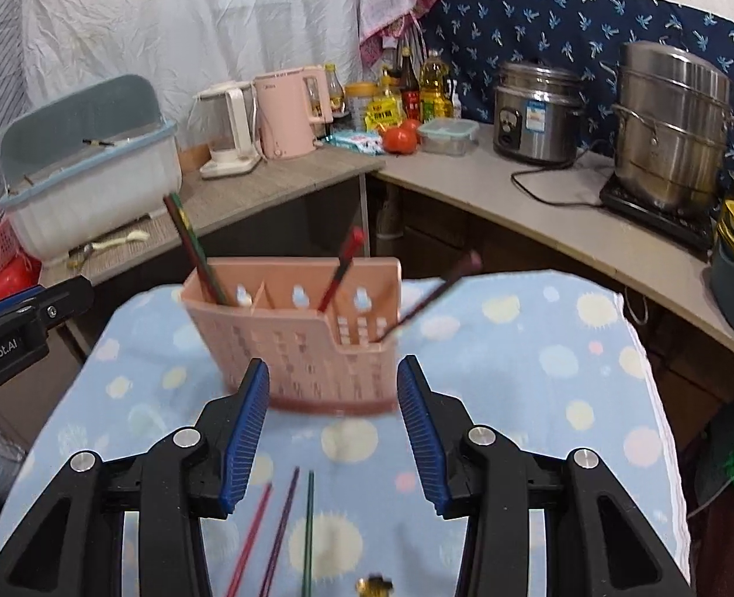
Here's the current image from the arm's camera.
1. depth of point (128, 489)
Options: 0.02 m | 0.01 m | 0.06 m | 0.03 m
0.06 m
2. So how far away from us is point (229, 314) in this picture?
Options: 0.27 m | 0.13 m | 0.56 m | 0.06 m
0.27 m
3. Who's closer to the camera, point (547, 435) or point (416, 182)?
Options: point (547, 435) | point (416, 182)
point (547, 435)
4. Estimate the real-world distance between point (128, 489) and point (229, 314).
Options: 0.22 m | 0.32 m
0.22 m
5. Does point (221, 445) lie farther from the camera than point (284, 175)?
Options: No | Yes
No
